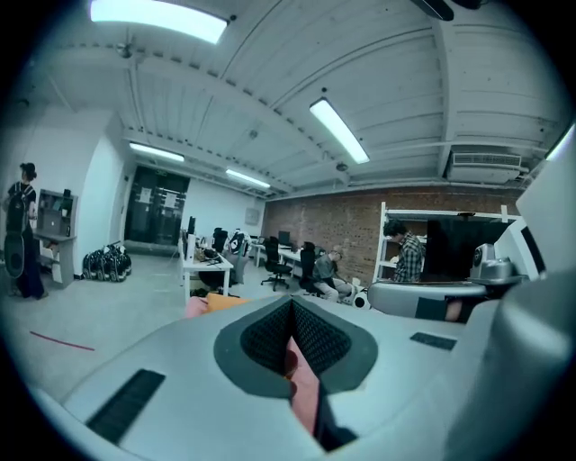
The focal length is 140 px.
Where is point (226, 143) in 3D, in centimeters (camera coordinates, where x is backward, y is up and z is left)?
(-240.7, 176.6, 134.1)

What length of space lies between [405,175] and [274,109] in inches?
110.87

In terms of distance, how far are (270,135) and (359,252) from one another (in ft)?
9.720

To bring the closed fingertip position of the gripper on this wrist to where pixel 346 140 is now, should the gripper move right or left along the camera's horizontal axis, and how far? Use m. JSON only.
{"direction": "right", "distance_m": 0.690}

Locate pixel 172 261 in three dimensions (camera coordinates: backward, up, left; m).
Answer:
(-3.085, -0.940, 3.358)

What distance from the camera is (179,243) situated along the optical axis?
11.969ft

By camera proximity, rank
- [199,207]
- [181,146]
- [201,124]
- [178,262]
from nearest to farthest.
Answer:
[201,124] → [181,146] → [178,262] → [199,207]

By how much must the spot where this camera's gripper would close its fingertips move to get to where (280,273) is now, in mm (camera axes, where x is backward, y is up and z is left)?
(-2889, -967, 248)

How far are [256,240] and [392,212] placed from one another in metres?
4.517

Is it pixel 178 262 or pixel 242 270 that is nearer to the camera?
pixel 242 270

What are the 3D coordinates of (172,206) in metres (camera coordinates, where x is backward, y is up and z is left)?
(-3.609, 0.716, 3.887)

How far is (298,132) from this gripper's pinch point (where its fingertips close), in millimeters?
2369

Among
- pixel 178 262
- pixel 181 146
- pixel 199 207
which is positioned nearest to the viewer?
pixel 181 146

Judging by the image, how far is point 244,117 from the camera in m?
1.682

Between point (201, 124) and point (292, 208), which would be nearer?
point (201, 124)

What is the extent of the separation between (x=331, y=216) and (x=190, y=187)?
15.029ft

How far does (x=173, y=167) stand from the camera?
10.134 ft

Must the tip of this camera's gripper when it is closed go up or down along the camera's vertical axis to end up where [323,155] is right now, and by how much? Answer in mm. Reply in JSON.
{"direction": "up", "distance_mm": 1445}

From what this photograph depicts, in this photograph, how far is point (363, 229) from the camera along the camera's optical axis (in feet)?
9.304

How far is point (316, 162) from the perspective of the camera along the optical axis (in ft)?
9.290

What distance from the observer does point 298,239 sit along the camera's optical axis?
4.257m

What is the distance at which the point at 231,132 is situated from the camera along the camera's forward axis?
206.4cm

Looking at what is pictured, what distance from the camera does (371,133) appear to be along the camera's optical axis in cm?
160.7

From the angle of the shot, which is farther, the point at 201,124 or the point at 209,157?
the point at 209,157

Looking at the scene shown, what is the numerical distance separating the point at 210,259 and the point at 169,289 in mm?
1294

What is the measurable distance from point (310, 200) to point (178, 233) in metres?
4.472

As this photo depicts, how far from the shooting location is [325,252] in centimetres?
338.1
